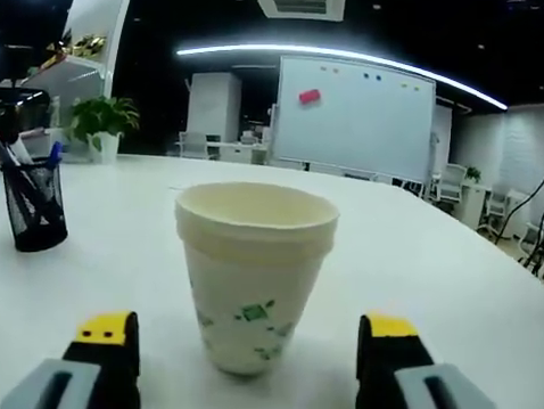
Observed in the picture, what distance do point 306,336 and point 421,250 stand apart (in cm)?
26.2

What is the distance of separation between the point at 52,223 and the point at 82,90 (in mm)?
1344

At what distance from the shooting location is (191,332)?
0.137 m

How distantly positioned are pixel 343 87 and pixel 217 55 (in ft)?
14.895

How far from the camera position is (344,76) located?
1.111 meters

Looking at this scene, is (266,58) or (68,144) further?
(266,58)

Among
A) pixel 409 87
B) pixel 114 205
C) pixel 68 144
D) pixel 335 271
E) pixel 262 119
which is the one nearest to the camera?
pixel 335 271

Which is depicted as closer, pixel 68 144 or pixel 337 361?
pixel 337 361

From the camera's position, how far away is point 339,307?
0.182 metres

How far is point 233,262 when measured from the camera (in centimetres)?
7.9

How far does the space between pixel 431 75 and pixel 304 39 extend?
2.358 metres

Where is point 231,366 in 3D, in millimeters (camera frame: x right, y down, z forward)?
(-19, 86, 106)

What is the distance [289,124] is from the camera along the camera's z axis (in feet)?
4.041

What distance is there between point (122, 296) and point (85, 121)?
96.8cm

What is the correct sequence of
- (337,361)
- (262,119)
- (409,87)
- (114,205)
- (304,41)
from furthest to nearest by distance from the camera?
1. (262,119)
2. (304,41)
3. (409,87)
4. (114,205)
5. (337,361)

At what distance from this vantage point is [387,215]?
48.6cm

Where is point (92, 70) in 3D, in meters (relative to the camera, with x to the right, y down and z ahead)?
(-0.943, -0.730, 0.864)

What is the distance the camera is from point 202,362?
0.372 ft

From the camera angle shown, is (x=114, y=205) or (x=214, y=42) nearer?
(x=114, y=205)

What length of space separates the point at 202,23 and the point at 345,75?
2923 millimetres

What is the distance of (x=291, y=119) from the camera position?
4.006ft

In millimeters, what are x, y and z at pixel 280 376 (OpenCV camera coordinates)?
(7, 98, 112)

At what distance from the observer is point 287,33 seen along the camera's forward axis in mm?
3062
